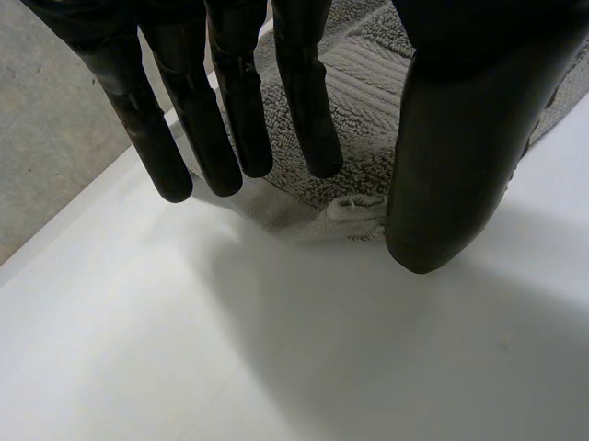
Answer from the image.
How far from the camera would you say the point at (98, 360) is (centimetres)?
25.0
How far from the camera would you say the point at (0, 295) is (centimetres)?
36.5
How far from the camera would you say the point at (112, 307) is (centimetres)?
27.9
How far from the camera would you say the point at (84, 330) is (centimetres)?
27.6
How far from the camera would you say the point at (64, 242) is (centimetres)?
38.3
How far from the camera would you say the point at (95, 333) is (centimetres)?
26.8
